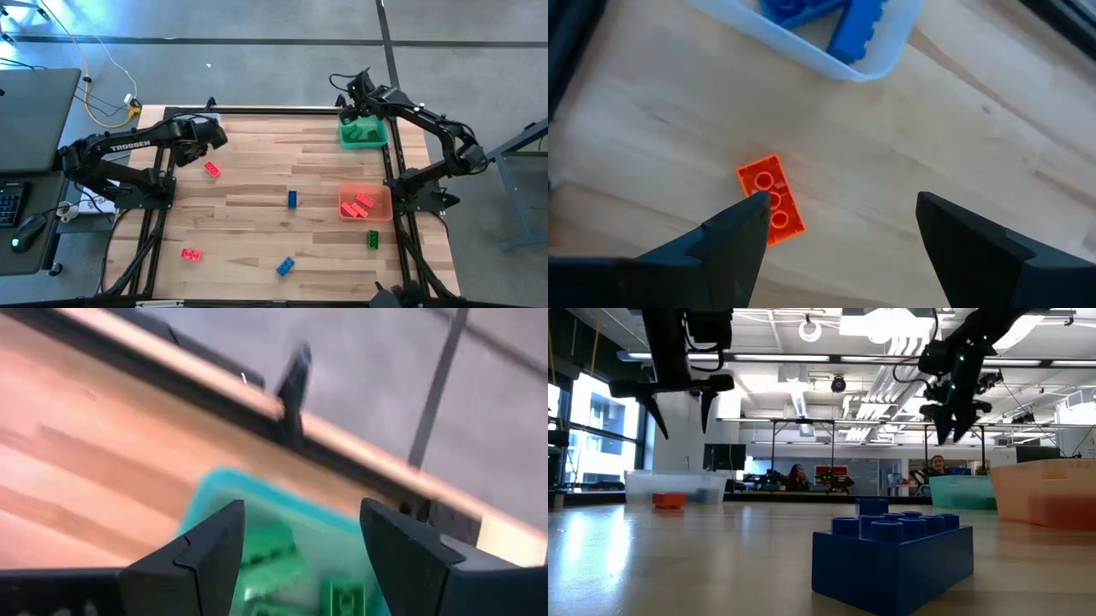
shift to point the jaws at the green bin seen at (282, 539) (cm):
0.8 to the left, then 7.2 down
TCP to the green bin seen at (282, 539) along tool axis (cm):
8.0
